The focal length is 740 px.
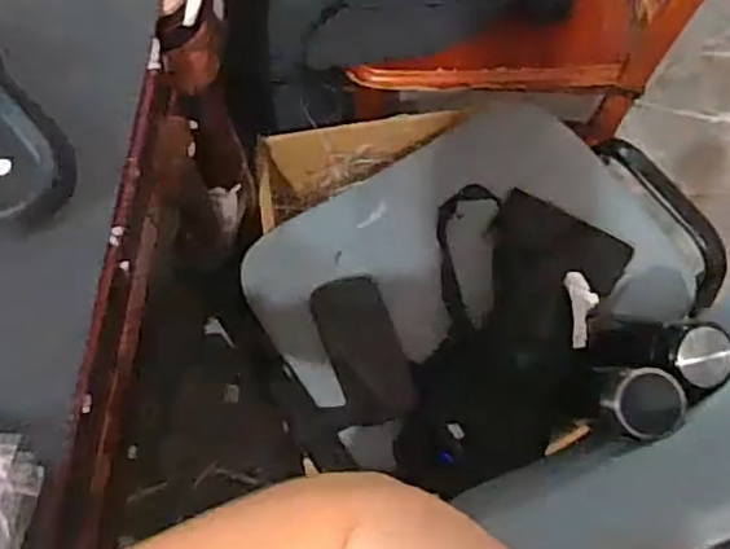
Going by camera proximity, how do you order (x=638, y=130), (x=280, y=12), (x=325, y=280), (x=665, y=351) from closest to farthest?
1. (x=665, y=351)
2. (x=325, y=280)
3. (x=280, y=12)
4. (x=638, y=130)

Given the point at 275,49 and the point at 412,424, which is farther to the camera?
the point at 275,49

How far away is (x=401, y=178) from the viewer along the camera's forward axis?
0.933m

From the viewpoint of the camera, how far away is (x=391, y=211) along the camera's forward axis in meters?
0.911

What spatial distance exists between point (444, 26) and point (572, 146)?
25.3 cm

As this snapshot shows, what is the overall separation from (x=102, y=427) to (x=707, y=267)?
683mm

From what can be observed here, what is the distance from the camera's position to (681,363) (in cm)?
65.5

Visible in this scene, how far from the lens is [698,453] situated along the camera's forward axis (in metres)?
0.561

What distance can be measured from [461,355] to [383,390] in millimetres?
92

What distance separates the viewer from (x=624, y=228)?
34.98 inches

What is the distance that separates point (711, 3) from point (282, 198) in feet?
3.784

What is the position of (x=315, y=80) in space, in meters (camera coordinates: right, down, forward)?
(-0.072, -0.279, 1.072)

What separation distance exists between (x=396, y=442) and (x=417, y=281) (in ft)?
0.617

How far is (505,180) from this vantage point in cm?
91.7

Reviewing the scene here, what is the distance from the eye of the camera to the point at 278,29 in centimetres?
101.7

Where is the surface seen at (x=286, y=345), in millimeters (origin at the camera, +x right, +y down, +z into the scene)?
(-88, 80, 838)

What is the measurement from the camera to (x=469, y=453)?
2.474ft

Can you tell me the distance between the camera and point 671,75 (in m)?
1.625

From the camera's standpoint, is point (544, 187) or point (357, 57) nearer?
point (544, 187)

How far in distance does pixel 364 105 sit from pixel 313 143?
9.6cm

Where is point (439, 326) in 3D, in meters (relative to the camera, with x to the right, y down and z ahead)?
(0.083, 0.058, 0.824)

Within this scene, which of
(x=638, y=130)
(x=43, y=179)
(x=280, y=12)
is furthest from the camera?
(x=638, y=130)

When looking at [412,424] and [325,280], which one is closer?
[412,424]
